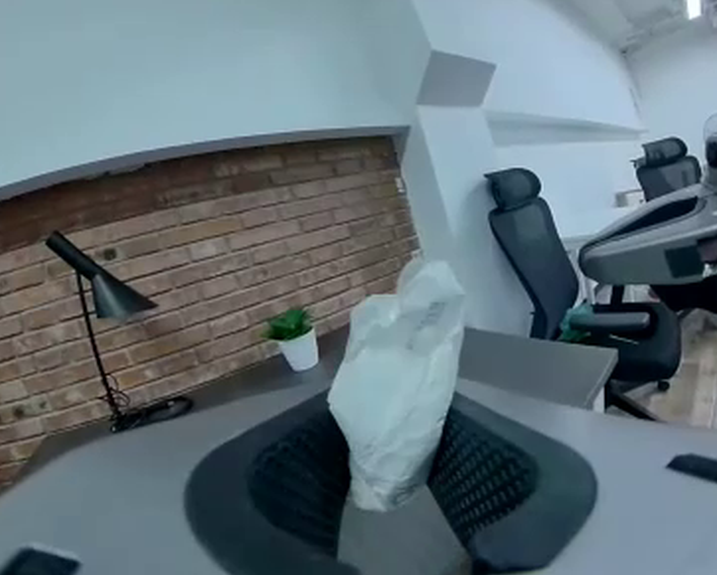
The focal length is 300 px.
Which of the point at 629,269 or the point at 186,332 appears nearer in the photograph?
the point at 629,269

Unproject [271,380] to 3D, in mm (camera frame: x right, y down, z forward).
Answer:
(-242, 261, 830)

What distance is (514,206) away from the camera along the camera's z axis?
1.06 meters

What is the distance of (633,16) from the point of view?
2180 mm

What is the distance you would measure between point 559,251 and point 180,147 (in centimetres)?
149.6

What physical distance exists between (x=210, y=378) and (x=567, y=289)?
1416 mm

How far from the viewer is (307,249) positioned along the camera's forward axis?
1.03 metres

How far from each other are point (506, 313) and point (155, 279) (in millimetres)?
1321

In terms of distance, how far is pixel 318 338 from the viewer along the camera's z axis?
1.04 m

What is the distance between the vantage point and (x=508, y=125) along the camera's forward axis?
153.6cm

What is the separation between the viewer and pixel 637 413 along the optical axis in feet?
2.94

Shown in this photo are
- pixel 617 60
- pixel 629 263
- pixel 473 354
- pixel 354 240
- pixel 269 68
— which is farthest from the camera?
pixel 617 60

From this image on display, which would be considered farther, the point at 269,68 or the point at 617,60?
the point at 617,60

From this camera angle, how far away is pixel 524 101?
1.42 m

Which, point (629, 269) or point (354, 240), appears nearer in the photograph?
point (629, 269)

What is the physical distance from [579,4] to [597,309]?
4.13 metres

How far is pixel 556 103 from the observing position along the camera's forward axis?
64.19 inches

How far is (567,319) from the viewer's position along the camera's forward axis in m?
1.11

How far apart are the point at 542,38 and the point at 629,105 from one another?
9.261 feet

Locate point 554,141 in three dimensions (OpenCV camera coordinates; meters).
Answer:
(1.554, -1.126, 1.870)

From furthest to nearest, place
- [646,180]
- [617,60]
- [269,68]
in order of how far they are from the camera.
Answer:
[617,60] > [646,180] > [269,68]

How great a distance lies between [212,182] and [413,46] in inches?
33.82

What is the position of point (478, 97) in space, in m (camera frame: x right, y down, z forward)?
(0.531, -0.839, 1.084)
